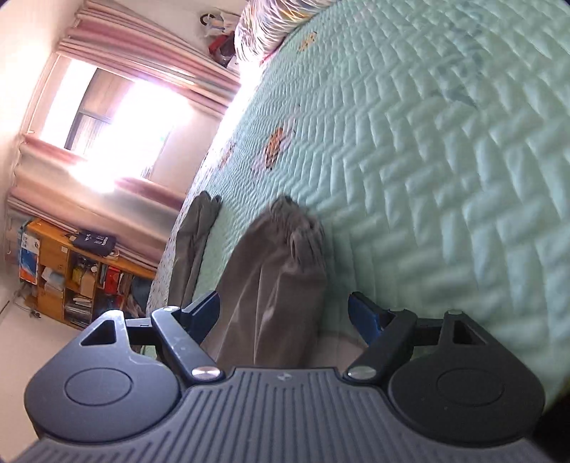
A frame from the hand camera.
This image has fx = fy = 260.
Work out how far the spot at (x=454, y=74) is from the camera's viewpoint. About 11.7 cm.
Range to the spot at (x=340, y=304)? Depth: 13.4 cm.
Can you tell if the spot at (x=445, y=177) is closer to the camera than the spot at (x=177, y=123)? Yes
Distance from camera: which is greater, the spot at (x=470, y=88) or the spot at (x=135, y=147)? It's the spot at (x=135, y=147).
